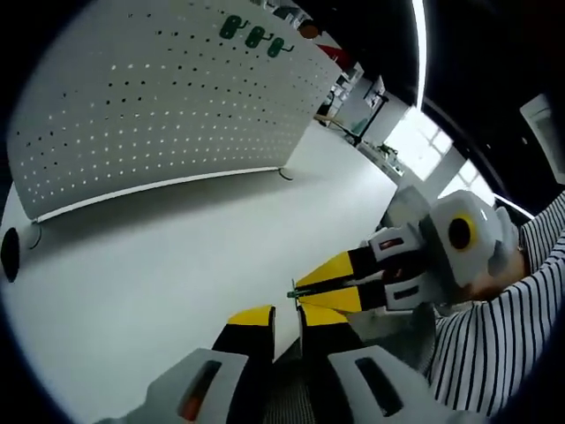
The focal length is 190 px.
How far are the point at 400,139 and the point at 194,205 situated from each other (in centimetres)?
554.4

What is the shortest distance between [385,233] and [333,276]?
6.2 cm

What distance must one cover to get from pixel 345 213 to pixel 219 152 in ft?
1.425

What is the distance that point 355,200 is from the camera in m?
0.721

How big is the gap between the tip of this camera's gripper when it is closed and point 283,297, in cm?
18.6

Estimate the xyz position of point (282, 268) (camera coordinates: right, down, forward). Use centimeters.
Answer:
(-0.4, 9.3, 33.0)

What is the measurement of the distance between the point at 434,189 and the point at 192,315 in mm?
5741

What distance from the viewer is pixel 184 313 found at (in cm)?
19.9

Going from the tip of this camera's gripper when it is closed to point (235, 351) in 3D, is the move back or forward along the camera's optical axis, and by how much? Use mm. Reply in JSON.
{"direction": "back", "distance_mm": 66}

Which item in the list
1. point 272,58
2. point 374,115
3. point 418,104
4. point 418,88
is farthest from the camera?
point 418,104

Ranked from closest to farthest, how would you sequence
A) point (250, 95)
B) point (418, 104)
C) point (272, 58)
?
point (272, 58), point (250, 95), point (418, 104)

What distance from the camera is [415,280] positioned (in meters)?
0.118

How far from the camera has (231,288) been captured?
0.260m

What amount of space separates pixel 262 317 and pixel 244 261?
8.82 inches

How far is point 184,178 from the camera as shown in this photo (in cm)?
36.0

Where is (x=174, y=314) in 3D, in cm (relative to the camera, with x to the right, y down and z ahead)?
(-14.4, 12.7, 18.9)

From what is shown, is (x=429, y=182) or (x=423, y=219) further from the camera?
(x=429, y=182)

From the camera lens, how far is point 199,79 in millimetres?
210

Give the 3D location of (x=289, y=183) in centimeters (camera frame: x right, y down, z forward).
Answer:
(1.4, -10.3, 55.7)

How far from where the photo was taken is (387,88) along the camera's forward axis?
3.817 m

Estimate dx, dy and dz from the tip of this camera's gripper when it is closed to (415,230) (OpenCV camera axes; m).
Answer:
(0.125, -0.039, 0.019)

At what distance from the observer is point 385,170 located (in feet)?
9.238

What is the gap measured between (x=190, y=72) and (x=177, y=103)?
55 millimetres

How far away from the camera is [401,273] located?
0.155 meters

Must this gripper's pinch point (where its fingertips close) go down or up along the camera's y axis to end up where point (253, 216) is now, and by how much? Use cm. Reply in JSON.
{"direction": "up", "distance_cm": 5.2}

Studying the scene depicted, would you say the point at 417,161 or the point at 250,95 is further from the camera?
the point at 417,161

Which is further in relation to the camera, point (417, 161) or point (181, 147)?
point (417, 161)
